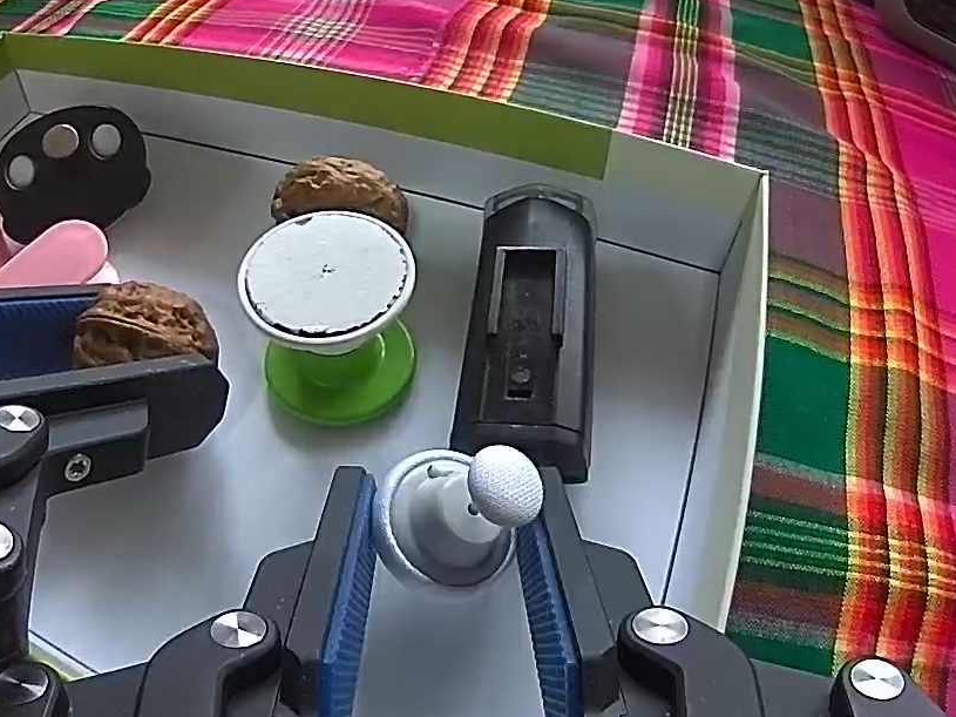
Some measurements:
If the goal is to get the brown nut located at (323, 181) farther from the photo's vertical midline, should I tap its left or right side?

right

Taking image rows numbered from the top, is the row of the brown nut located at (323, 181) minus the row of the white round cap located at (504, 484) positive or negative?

negative

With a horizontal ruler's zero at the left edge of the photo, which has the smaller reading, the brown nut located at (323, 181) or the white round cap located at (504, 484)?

the brown nut

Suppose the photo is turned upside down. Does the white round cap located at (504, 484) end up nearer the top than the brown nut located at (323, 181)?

yes

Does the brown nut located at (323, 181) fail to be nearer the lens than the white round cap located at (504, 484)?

yes

